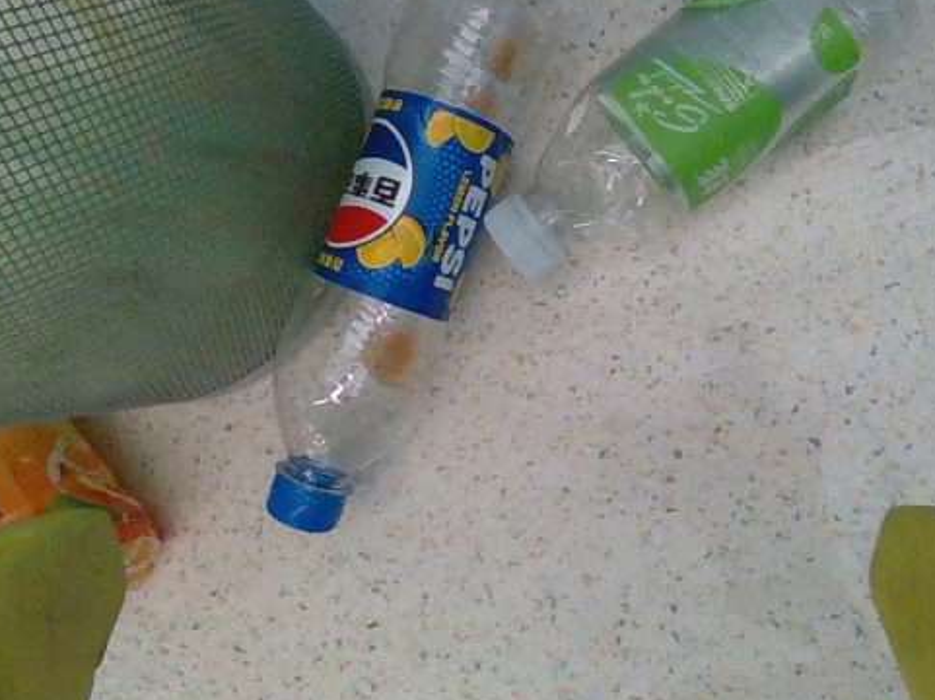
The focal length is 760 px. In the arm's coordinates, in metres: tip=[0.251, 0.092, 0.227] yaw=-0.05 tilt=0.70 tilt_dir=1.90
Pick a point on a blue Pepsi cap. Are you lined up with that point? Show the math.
Blue Pepsi cap: at (310, 490)
Where the gripper would land, going straight down: (657, 450)
Offset right in the image ≈ -0.127 m
Offset up in the image ≈ -0.015 m
Image right, in the arm's axes = (cos(yaw), sin(yaw)) = (cos(-0.05), sin(-0.05)) = (0.999, -0.050)
Image up, in the arm's axes = (-sin(yaw), cos(yaw)) = (0.050, 0.999)
Move = offset right × image right + offset up × image up = -0.127 × (0.999, -0.050) + (-0.015) × (0.050, 0.999) = (-0.128, -0.009) m
New position = tip + move = (0.251, 0.092) + (-0.128, -0.009) = (0.123, 0.083) m
Length of the move = √((-0.128)² + (-0.009)²) = 0.128 m
Lined up (within 0.02 m)? 0.128 ≥ 0.02, so no
